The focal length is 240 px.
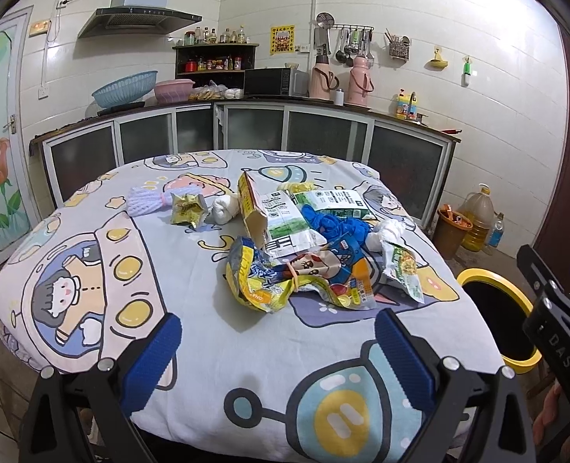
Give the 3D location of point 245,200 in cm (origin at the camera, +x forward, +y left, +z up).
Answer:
(32.0, 5.2, 4.2)

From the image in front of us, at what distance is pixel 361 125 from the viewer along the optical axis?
1.29 metres

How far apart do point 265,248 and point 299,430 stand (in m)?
0.23

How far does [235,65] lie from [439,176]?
2.13 metres

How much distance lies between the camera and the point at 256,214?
0.952 feet

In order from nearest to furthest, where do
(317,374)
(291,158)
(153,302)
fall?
(317,374) → (153,302) → (291,158)

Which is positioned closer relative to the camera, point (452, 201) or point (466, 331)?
point (466, 331)

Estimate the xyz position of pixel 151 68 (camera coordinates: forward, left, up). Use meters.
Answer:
(1.569, 1.192, 1.528)

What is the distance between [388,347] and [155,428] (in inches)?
6.92

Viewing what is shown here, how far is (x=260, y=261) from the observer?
11.37 inches

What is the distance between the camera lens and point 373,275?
0.997 ft

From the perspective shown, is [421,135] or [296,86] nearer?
[421,135]

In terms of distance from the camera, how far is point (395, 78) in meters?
1.45

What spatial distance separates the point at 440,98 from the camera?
52.58 inches

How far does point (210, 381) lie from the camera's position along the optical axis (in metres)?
0.16

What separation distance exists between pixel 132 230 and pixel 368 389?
15.46 inches

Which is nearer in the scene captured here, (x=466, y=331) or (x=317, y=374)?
(x=317, y=374)

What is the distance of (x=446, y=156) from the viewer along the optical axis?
42.90 inches

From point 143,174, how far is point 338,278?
578mm

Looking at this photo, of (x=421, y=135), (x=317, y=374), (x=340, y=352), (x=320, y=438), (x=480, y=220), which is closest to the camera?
(x=320, y=438)

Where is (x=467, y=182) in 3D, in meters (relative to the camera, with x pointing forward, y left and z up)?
(1.484, -1.456, 0.415)

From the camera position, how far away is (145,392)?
0.205 feet

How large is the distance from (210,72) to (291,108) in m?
1.20
